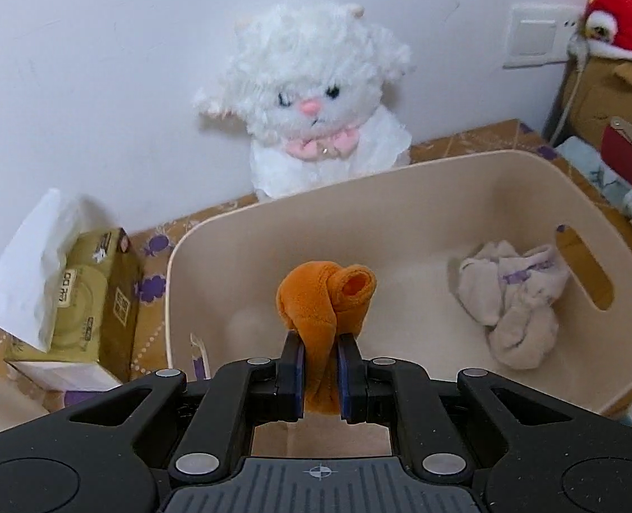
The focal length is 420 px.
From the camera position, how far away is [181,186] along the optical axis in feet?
1.327

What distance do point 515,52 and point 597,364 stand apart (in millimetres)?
383

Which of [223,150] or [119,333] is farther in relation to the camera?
[223,150]

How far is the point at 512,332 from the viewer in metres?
0.293

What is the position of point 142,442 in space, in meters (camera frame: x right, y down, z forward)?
(-0.032, 0.035, 0.068)

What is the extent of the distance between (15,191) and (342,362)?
366 mm

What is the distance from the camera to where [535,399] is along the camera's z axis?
3.11 inches

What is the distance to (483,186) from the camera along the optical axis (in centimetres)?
31.6

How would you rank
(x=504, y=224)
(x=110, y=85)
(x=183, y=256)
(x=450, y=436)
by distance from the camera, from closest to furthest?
(x=450, y=436) < (x=183, y=256) < (x=110, y=85) < (x=504, y=224)

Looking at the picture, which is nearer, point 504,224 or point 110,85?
point 110,85

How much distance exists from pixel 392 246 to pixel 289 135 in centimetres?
12.2

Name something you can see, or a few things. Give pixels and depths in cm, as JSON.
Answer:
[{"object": "white plush lamb", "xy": [317, 100], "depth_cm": 27.5}, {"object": "crumpled pale sock", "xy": [508, 307], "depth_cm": 29.6}, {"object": "tissue box", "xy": [87, 296], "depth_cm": 29.6}]

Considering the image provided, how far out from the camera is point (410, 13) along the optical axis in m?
0.355

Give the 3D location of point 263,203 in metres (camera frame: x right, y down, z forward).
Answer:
(-0.034, -0.035, 0.272)

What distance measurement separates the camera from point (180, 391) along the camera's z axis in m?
0.091

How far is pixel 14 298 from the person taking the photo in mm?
247

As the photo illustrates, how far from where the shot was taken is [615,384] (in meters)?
0.221

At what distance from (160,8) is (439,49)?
0.290m
